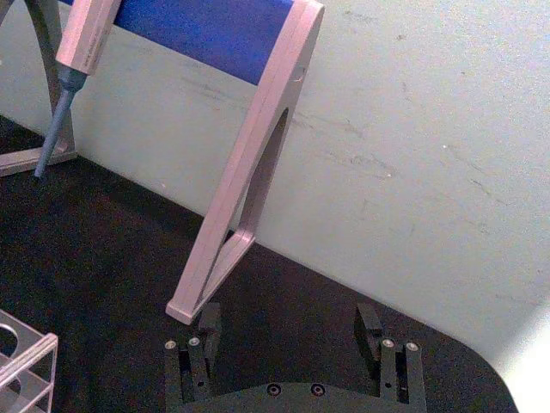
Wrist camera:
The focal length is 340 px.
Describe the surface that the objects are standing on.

A matte black surface

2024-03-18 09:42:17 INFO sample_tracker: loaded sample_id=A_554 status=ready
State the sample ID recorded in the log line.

A_554

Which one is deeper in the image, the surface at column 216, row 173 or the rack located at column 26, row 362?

surface at column 216, row 173

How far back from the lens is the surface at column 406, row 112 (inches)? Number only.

14.0

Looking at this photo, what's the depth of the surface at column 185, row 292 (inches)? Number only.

11.6

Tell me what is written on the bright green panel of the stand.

The stand's panel is blue, not green, and no writing can be seen on it.

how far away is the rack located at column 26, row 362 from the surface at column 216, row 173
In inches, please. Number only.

12.5

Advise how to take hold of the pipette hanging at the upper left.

Grip it by its thicker body and lift it gently off the stand, keeping clear of the slender tip.

